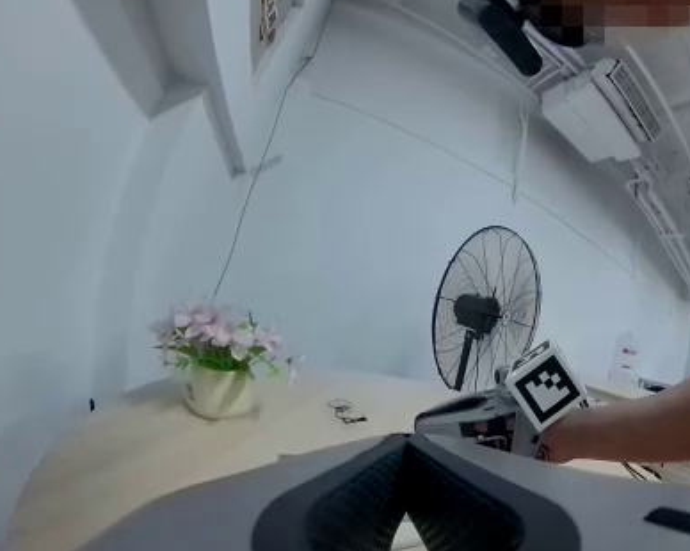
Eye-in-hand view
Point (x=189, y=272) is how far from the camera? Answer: 105.3 centimeters
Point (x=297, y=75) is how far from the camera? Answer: 149.6 centimeters
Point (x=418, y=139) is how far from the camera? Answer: 168.3 centimeters
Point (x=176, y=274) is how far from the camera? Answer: 93.7 centimeters
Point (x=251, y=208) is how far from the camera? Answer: 145.2 centimeters
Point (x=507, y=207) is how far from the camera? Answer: 183.4 centimeters
